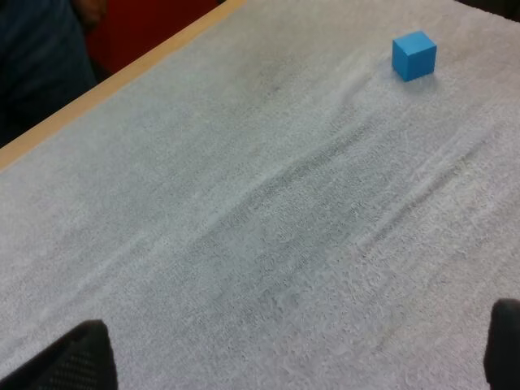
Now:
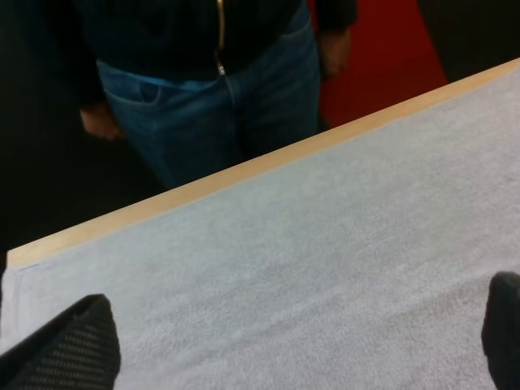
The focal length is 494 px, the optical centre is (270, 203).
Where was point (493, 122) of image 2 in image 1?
[254, 38]
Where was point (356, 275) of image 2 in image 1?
[155, 216]
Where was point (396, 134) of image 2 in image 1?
[170, 70]
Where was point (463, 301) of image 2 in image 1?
[254, 207]
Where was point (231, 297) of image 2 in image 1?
[31, 279]
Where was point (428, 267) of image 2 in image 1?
[220, 187]
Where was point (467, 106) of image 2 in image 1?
[229, 28]
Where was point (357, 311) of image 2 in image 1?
[162, 249]
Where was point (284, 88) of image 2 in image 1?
[43, 49]
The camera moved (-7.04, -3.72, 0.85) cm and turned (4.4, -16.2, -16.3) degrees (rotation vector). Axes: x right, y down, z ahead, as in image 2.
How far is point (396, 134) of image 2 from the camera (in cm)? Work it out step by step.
Match in image 1: (170, 70)
Lens distortion: small
Corrected for the turn = (170, 70) rotated by (-4.4, 16.2, 16.3) degrees = (345, 108)
Parallax in x = 345 - 396 = -51 px
Pixels from centre = 345 - 270 = 75 px
Depth = (focal length × move right - pixels from centre × move ahead) / parallax = (494 × (-7.04) - 75 × 0.85) / (-51) = (-3477.76 - 63.75) / (-51) = -3541.51 / (-51) = 69.4 cm
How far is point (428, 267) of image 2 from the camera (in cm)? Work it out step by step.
Match in image 1: (220, 187)
Lens distortion: small
Corrected for the turn = (220, 187) rotated by (-4.4, 16.2, 16.3) degrees = (360, 231)
Parallax in x = 360 - 428 = -68 px
Pixels from centre = 360 - 270 = 90 px
Depth = (focal length × move right - pixels from centre × move ahead) / parallax = (494 × (-7.04) - 90 × 0.85) / (-68) = (-3477.76 - 76.5) / (-68) = -3554.26 / (-68) = 52.3 cm
